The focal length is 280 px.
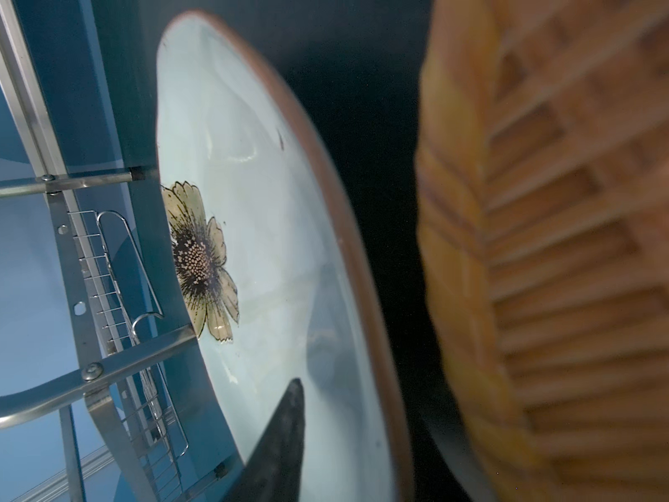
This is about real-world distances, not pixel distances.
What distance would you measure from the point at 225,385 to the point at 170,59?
17.2cm

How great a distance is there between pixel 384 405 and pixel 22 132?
474mm

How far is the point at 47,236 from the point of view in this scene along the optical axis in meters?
0.428

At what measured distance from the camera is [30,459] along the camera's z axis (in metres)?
0.666

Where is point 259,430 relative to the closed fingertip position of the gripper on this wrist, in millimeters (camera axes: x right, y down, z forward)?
(-44, 49, 68)

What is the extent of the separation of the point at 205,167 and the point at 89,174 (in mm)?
260

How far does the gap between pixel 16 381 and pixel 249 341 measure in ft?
2.212

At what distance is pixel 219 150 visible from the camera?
11.8cm

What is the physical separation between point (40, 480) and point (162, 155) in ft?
3.333

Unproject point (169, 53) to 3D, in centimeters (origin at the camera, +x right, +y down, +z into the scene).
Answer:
(-5.4, -6.1, 9.0)

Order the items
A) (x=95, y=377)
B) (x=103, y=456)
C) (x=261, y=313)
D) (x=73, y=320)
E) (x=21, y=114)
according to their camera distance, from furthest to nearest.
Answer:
1. (x=103, y=456)
2. (x=21, y=114)
3. (x=73, y=320)
4. (x=95, y=377)
5. (x=261, y=313)

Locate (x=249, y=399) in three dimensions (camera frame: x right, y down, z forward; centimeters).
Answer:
(-5.1, 8.2, 17.3)

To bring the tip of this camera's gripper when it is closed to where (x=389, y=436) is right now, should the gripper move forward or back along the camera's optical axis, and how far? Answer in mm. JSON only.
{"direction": "back", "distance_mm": 39}

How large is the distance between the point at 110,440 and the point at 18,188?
23.3 centimetres

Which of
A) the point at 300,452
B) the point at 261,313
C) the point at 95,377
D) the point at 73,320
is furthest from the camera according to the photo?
the point at 73,320

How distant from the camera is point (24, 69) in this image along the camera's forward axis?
28.8 cm

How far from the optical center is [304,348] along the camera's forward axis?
12.1 centimetres

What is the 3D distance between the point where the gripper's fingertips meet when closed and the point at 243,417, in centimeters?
10.8

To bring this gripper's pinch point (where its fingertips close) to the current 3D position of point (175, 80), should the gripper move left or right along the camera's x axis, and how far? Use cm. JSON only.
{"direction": "left", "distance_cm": 6.0}

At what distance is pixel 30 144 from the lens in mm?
324

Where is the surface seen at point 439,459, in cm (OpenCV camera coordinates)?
(2.4, 4.4, 6.5)

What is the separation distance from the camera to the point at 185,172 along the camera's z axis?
148 millimetres

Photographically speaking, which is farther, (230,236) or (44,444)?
(44,444)

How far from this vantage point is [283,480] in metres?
0.064

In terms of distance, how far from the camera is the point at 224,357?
7.39 inches

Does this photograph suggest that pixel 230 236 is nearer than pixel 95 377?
Yes

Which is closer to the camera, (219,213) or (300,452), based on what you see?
(300,452)
